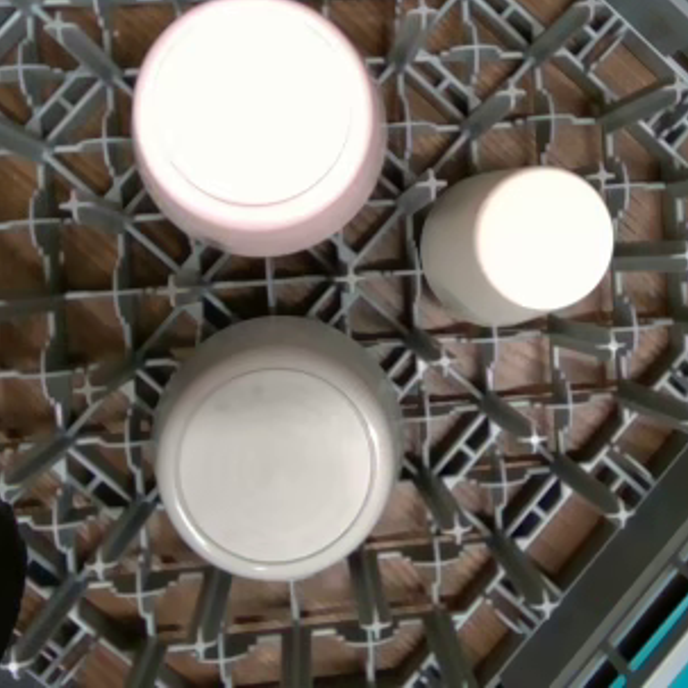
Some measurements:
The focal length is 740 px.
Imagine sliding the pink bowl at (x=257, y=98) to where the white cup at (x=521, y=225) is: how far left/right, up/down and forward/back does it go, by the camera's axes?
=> right 105 mm, then down 52 mm, then back 9 mm
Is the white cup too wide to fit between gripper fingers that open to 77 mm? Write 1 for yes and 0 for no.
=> 0
